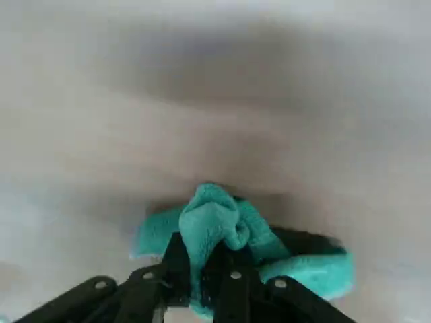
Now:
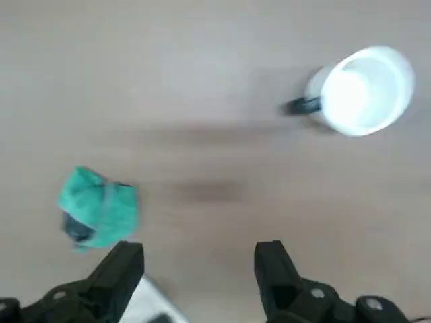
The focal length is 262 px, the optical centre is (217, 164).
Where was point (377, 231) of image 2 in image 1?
[394, 277]
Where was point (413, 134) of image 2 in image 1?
out of view
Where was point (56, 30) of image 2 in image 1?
out of view
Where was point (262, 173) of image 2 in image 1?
[130, 68]
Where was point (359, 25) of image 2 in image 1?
out of view
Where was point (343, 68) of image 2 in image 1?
out of view
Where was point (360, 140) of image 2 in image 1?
out of view
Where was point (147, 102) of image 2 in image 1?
out of view
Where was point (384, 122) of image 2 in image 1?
out of view
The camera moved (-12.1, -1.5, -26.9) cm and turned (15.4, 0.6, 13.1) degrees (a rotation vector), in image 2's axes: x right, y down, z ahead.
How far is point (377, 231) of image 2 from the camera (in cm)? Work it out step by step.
Same point in image 1: (394, 277)
Lens distortion: small
Corrected for the turn = (394, 277) rotated by (-15.4, -0.6, -13.1) degrees = (448, 319)
Shift in y = 319 − 231 = 88 px
Pixels from centre = 319 − 164 = 155 px
Depth = (focal length × move down − pixels from centre × move ahead) / shift = (262 × (-1.5) − 155 × (-26.9)) / 88 = (-393 − (-4169.5)) / 88 = 3776.5 / 88 = 42.9 cm
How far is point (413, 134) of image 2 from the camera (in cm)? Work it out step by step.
Same point in image 1: out of view, so can't triangulate
Estimated depth ≈ 39.3 cm
